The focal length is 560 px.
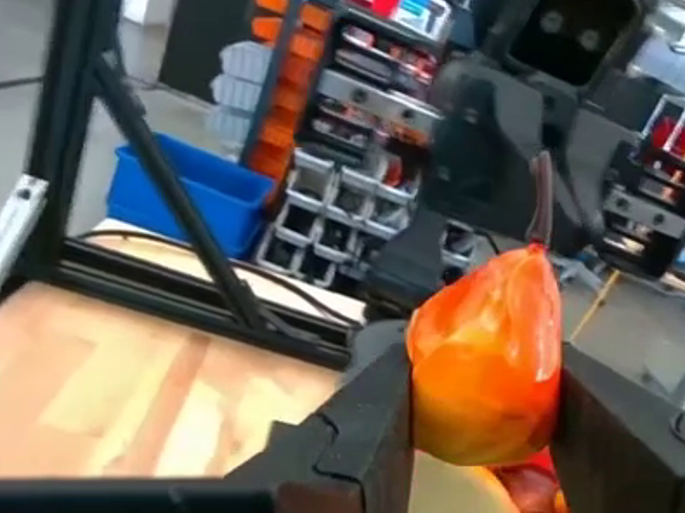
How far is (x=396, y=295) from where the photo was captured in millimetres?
608

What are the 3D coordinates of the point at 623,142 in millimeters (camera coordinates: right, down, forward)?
(109, -45, 207)

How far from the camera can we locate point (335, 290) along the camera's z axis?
7.757ft

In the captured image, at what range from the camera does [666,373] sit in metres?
3.439

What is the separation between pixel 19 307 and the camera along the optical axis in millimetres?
566

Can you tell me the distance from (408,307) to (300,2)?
220.6 cm

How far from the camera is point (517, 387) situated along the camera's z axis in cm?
8.5

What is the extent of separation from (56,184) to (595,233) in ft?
1.768

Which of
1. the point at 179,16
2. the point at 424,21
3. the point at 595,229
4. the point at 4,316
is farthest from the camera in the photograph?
the point at 179,16

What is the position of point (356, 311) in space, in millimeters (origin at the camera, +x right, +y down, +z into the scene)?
(20, 72, 742)

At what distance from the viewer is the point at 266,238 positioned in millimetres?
2368

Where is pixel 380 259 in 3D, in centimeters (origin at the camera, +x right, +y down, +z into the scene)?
(4.3, 0.3, 61.3)

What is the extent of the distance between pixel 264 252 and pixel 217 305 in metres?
1.730

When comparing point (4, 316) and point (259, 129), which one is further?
point (259, 129)

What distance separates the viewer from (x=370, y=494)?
0.198 feet

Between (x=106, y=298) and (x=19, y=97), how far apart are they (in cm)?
360.9

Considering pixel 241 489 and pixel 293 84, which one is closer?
pixel 241 489

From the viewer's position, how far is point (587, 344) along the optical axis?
3.418m

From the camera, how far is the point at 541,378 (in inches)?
3.37

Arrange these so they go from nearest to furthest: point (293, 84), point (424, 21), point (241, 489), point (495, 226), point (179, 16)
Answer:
point (241, 489), point (495, 226), point (424, 21), point (293, 84), point (179, 16)

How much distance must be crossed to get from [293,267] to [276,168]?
1.798 ft

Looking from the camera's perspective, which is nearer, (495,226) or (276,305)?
(495,226)

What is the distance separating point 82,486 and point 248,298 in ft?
1.931
